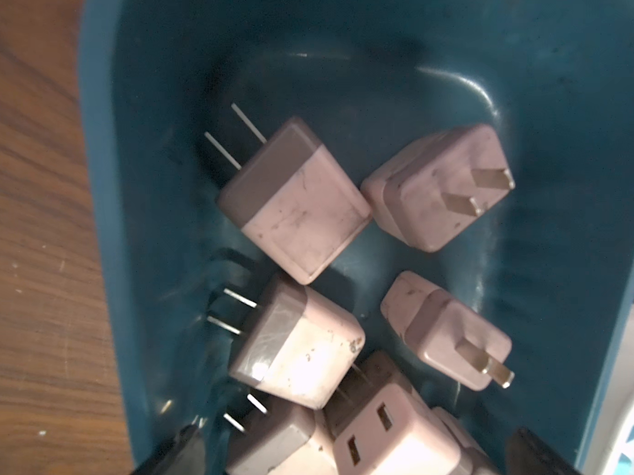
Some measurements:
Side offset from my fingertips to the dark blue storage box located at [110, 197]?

Left: 48 mm

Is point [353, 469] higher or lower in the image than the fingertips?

Lower

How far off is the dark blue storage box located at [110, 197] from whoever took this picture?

Approximately 61 mm

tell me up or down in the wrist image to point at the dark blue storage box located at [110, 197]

Up

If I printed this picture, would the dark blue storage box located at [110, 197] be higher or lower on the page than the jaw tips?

Higher

